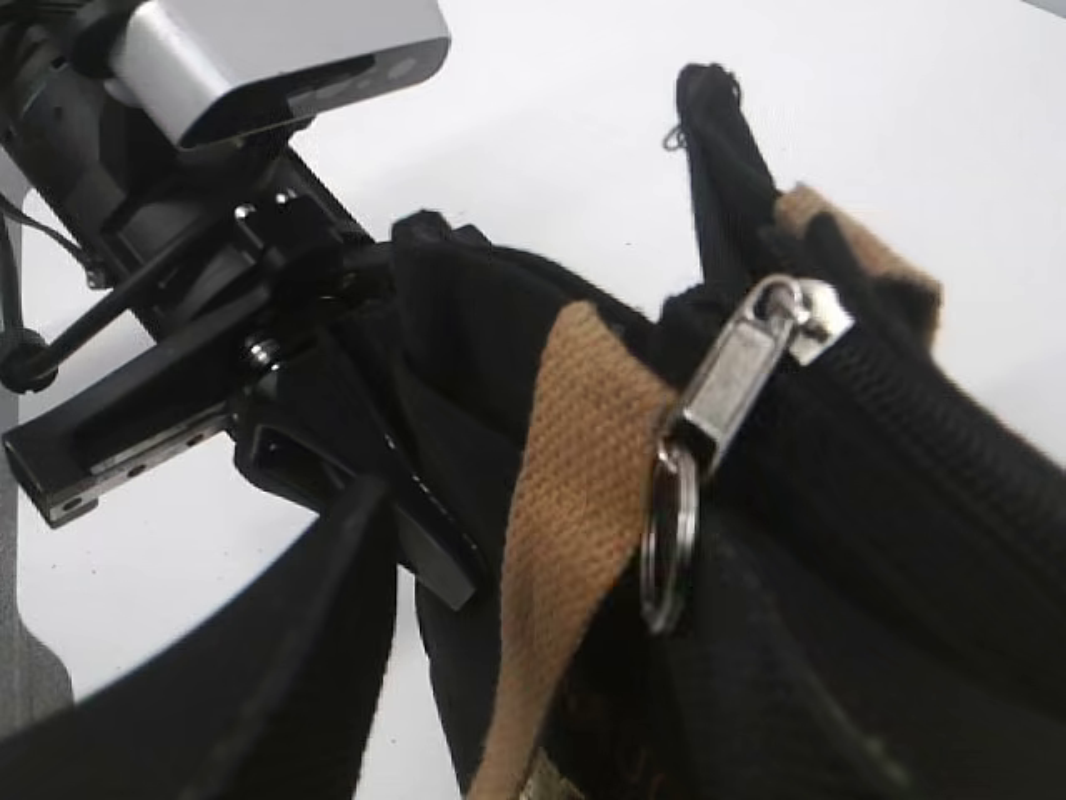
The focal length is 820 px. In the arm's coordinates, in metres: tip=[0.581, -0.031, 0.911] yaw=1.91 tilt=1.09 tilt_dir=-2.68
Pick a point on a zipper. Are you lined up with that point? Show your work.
Zipper: at (935, 419)
Where the gripper would land if lowered straight down: (647, 777)
Gap right in the picture: about 0.057 m
Gap up in the picture: about 0.006 m
Picture right, in the arm's axes = (cos(yaw), sin(yaw)) = (cos(1.91), sin(1.91)) = (-0.333, 0.943)
Picture up, in the arm's axes = (-sin(yaw), cos(yaw)) = (-0.943, -0.333)
Move = gap right * picture right + gap up * picture up = 0.057 * (-0.333, 0.943) + 0.006 * (-0.943, -0.333) = (-0.025, 0.052) m
Goal = tip + move = (0.581, -0.031) + (-0.025, 0.052) = (0.556, 0.021) m
Distance to move = sqrt((-0.025)^2 + 0.052^2) = 0.058 m
Lined up (within 0.02 m)? 0.058 >= 0.02, so no
